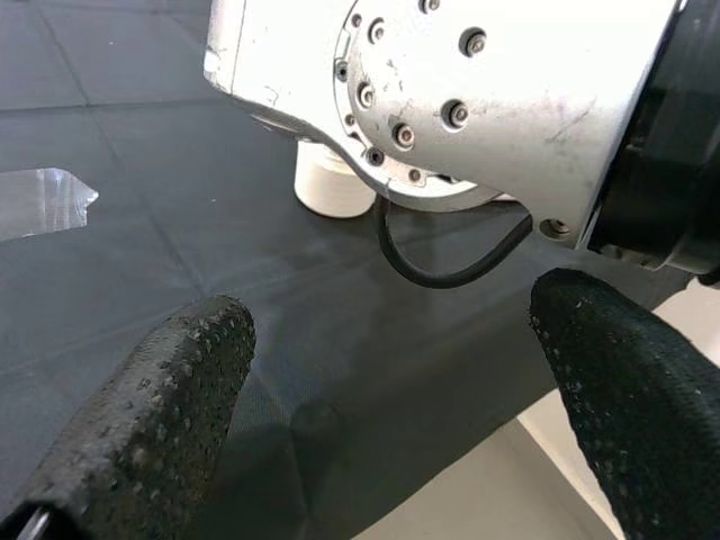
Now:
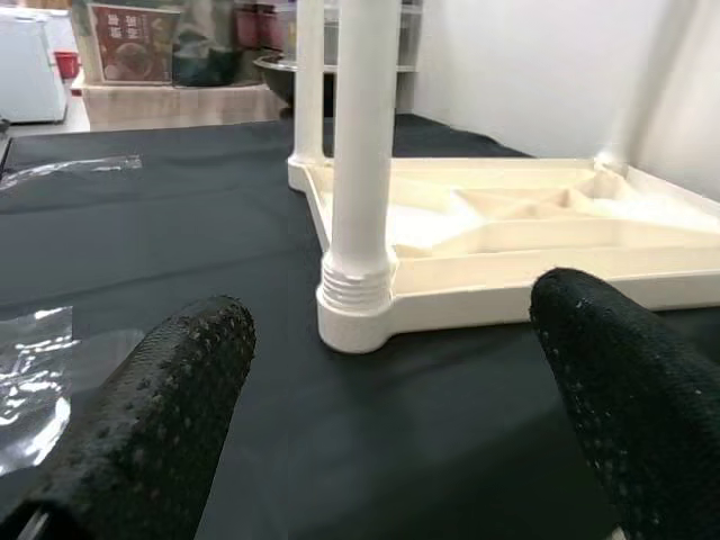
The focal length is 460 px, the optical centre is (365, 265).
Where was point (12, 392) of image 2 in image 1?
out of view
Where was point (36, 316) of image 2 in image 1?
out of view
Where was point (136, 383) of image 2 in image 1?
on the gripper
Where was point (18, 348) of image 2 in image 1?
out of view
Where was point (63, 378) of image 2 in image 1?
out of view
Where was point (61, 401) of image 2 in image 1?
out of view
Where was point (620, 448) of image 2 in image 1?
on the gripper
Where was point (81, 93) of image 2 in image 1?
out of view
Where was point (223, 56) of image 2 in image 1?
out of view
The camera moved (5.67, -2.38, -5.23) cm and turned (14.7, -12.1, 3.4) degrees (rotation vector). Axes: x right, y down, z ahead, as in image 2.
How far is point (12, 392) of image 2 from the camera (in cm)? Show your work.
Match in image 1: out of view, so can't triangulate
Depth by eye ~ 27.0 cm
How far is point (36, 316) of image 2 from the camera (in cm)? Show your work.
Match in image 1: out of view, so can't triangulate
Depth by eye ~ 33.2 cm
